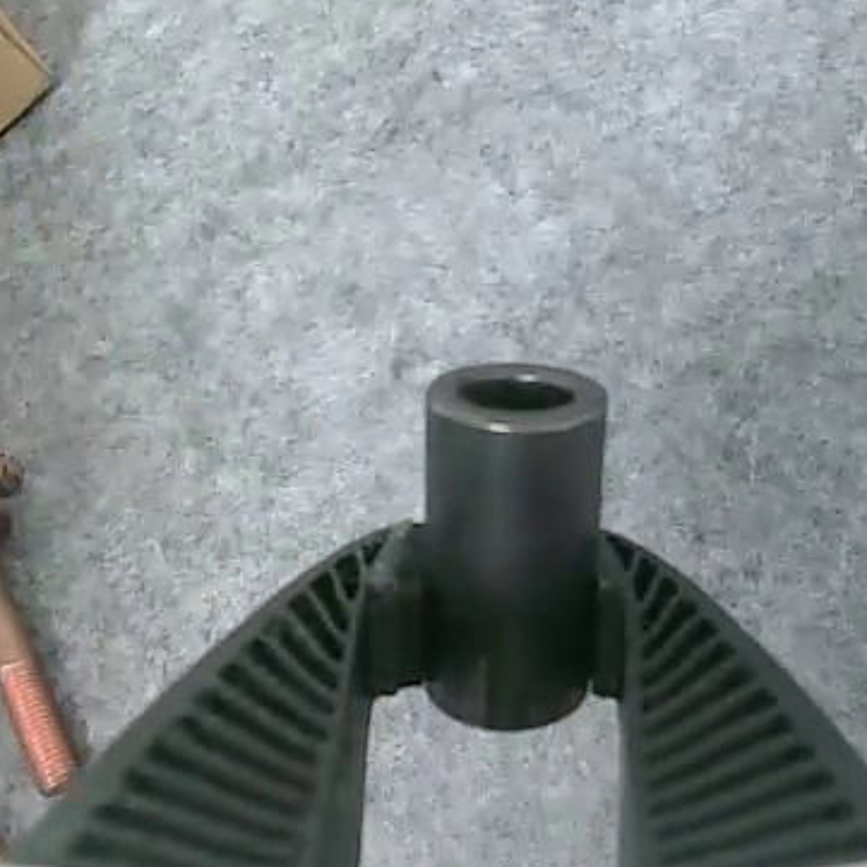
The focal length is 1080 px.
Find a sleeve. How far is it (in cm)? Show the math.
Pixel: (512, 498)
Edge pixels: (428, 544), (593, 548)
Size in pixels = sqrt((593 - 428)^2 + (548 - 544)^2) = 165 px
Real size ≈ 1.8 cm
Depth = focal length * real size / size in pixels = 1080 * 1.8 / 165 = 11.8 cm
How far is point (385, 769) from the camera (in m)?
0.226
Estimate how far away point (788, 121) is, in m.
0.264
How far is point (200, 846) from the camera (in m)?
0.080
